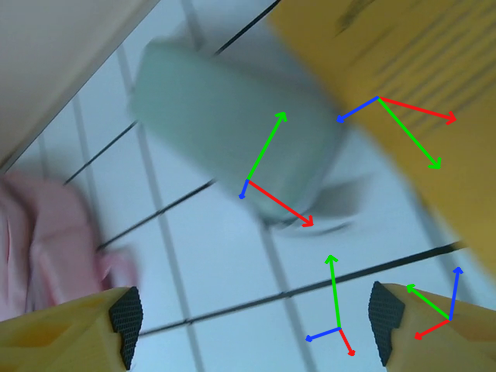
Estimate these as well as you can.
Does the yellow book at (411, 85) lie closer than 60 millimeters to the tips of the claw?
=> No
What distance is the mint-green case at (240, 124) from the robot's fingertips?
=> Approximately 117 millimeters.
